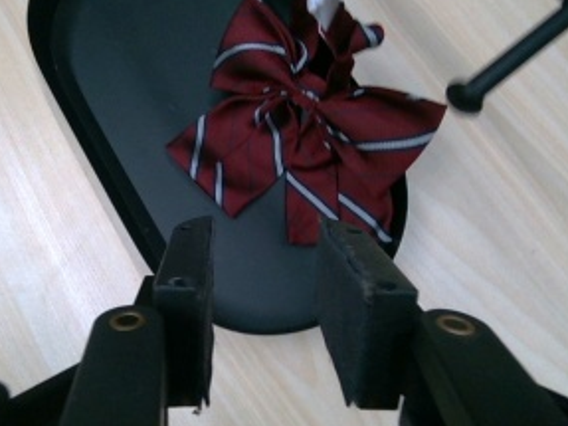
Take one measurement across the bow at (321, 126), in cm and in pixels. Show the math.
Real size ~ 12.4 cm
Opposite edges: (213, 78), (406, 165)
Apparent size = sqrt((406 - 213)**2 + (165 - 78)**2) = 212 px
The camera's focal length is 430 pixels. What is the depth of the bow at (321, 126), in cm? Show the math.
Depth = focal length * real size / apparent size = 430 * 12.4 / 212 = 25.2 cm
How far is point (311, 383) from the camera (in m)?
0.247
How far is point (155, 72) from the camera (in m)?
0.289
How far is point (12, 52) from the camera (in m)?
0.305
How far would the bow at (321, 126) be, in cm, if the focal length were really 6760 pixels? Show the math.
Depth = focal length * real size / apparent size = 6760 * 12.4 / 212 = 395.4 cm
